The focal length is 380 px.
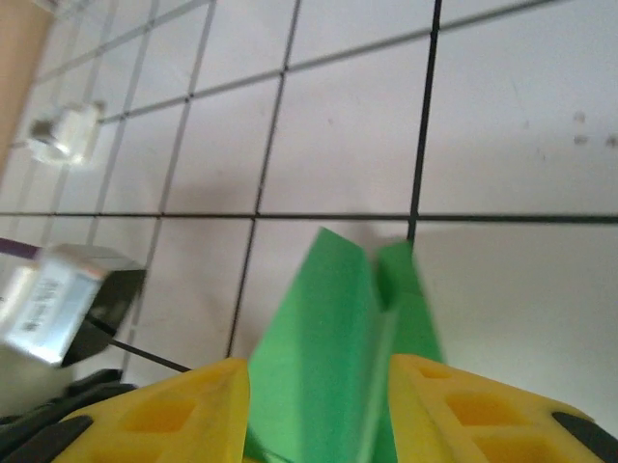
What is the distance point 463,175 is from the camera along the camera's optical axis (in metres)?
0.169

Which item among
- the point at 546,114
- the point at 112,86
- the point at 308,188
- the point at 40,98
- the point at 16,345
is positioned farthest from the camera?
the point at 40,98

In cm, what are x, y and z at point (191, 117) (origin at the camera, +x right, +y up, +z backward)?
(-9.3, 9.4, -30.2)

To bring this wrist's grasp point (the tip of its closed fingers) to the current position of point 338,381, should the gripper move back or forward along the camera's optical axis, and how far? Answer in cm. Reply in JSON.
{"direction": "forward", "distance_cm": 7.1}

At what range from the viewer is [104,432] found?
0.198ft

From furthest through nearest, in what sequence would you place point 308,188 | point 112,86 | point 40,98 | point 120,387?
point 40,98 > point 112,86 > point 308,188 > point 120,387

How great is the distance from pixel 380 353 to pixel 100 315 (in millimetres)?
116

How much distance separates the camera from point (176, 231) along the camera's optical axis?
27.7cm

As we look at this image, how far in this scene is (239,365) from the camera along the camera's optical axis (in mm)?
85

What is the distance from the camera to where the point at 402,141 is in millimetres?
190

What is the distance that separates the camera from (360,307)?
171 mm

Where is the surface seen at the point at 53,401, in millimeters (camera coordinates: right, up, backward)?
(-115, -75, -171)

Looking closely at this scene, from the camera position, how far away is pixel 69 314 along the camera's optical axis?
0.449 ft

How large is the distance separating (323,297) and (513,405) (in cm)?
11.0

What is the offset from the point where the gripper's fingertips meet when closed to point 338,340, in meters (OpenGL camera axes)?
(0.011, -0.012, -0.075)

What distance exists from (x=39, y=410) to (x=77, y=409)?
1.8 cm

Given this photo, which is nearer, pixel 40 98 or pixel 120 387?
pixel 120 387

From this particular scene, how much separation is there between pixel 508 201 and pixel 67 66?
0.569 m

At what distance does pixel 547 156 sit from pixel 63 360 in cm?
20.1

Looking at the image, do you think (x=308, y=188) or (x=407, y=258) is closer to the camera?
(x=407, y=258)

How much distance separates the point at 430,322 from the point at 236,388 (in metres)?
0.104

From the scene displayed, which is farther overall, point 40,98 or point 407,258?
point 40,98

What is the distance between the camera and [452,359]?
153 mm

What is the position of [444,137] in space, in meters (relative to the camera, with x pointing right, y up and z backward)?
(0.064, 0.046, -0.178)

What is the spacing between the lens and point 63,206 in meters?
0.399

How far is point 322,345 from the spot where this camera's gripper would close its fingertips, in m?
0.075

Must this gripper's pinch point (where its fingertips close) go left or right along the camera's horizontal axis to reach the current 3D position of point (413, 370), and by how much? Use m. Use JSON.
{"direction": "right", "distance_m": 0.020}
